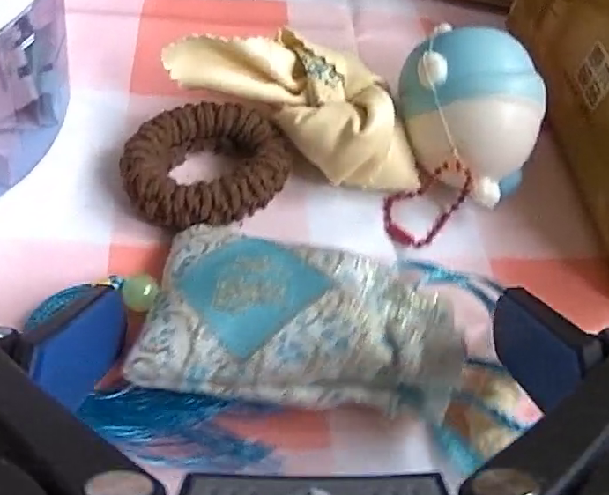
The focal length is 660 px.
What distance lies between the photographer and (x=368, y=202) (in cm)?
19.8

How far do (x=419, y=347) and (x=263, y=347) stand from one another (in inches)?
1.38

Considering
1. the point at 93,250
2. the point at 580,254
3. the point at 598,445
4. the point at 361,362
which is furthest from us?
the point at 580,254

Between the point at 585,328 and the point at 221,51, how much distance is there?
13.8cm

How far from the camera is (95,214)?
0.178 m

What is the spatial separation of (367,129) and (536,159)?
0.255 ft

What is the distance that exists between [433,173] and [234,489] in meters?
0.146

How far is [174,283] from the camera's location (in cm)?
15.7

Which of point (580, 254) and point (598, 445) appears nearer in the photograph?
point (598, 445)

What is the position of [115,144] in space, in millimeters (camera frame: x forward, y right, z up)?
(192, -58, 30)

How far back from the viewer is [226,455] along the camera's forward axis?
14.8 cm

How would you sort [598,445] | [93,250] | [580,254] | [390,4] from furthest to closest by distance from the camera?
[390,4] → [580,254] → [93,250] → [598,445]

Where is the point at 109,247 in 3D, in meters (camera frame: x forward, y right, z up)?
(0.174, -0.053, -0.001)

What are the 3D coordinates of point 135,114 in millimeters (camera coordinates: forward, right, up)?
(200, -54, 41)

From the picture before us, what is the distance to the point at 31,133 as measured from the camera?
172 mm

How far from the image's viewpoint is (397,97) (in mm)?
196

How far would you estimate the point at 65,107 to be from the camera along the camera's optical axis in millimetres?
190

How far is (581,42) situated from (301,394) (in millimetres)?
156

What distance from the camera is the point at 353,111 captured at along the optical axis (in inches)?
7.19

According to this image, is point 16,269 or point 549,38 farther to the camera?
point 549,38

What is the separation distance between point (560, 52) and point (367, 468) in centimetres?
16.1

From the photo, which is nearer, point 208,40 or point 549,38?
point 208,40

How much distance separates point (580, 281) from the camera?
7.83 inches
